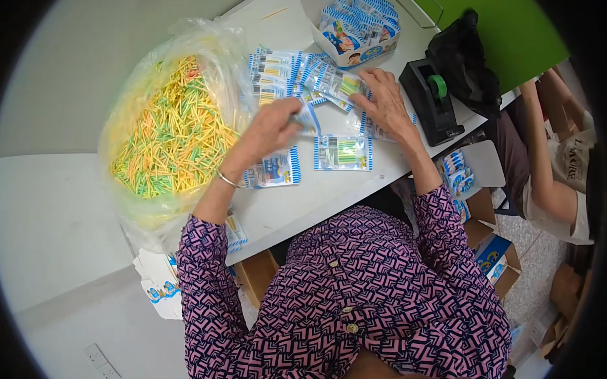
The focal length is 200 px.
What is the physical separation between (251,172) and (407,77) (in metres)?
0.353

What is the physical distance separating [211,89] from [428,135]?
0.434 m

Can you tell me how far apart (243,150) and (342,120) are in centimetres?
19.0

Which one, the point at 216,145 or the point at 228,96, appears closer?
the point at 228,96

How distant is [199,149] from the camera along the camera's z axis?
0.377 meters

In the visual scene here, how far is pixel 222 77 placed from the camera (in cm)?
33.1

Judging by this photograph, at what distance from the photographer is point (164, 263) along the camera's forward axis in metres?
0.448

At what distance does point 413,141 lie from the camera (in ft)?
0.878

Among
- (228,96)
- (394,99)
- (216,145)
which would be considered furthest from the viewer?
(216,145)

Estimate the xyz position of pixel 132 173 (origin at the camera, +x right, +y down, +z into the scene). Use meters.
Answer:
(-0.428, -0.043, 0.367)

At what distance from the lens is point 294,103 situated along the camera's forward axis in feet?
0.926

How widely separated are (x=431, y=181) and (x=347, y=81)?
23.0 cm

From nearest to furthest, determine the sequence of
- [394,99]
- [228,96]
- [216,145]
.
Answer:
[394,99] → [228,96] → [216,145]

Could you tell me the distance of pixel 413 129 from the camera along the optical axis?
0.891 feet

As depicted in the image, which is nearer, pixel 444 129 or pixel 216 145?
pixel 444 129

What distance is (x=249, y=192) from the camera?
1.297ft

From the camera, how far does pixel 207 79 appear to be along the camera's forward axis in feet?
1.102

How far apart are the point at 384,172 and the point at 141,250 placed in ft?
2.385

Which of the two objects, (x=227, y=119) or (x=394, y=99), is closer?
(x=394, y=99)

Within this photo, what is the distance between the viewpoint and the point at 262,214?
39.7 centimetres

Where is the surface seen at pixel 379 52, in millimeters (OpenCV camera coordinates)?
(148, -261, 296)

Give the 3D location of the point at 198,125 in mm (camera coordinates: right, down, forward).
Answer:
(-228, -141, 379)

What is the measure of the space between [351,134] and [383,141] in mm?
61
